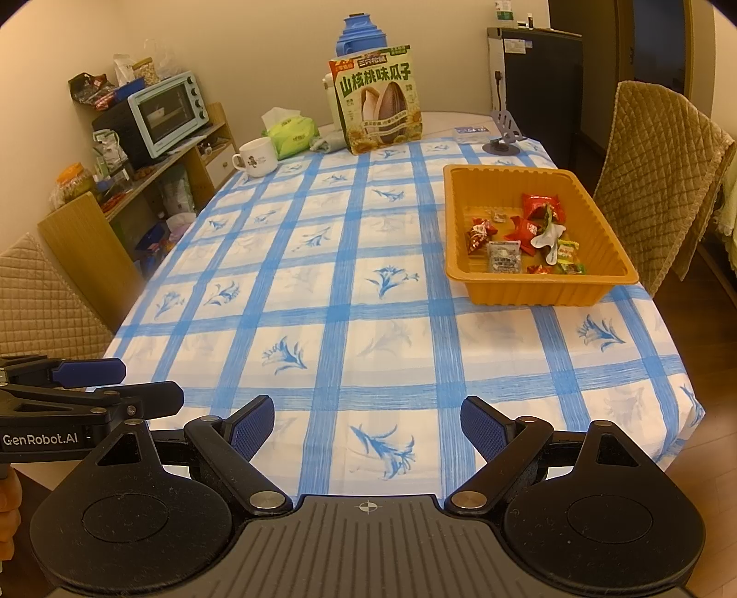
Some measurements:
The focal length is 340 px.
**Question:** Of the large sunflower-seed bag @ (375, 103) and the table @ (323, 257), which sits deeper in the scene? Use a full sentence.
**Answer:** Of the pair the large sunflower-seed bag @ (375, 103) and the table @ (323, 257), the one farther out is the large sunflower-seed bag.

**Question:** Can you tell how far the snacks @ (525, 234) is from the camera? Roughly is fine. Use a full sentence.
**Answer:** Measured from the camera, the snacks @ (525, 234) are 42 cm away.

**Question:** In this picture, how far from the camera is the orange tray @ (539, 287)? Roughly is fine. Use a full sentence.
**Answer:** In camera coordinates, the orange tray @ (539, 287) has a depth of 33 cm.

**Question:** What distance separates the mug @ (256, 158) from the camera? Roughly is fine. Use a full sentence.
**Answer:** The estimated depth of the mug @ (256, 158) from the camera is 74 cm.

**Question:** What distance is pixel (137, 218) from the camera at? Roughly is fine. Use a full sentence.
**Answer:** The scene depth at pixel (137, 218) is 129 cm.

